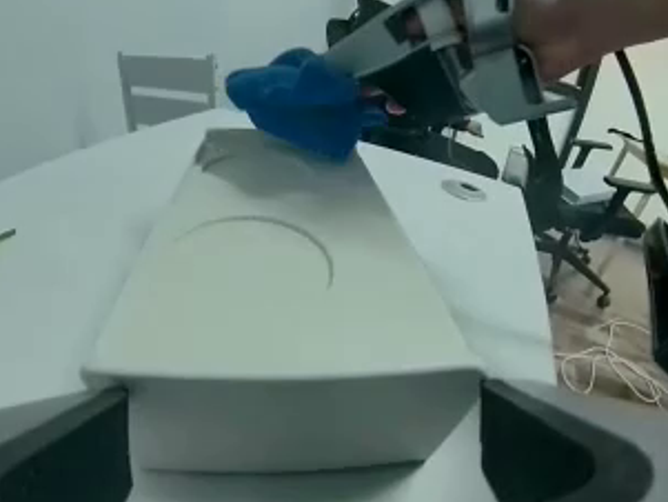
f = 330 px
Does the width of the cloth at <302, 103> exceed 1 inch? yes
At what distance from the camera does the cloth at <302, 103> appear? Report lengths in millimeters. ~231 millimeters
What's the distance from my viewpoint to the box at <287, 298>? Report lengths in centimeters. ~13.1 centimeters
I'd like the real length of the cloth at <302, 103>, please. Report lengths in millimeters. ~99 millimeters
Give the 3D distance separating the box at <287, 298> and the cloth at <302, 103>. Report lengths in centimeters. ~15.3 centimeters
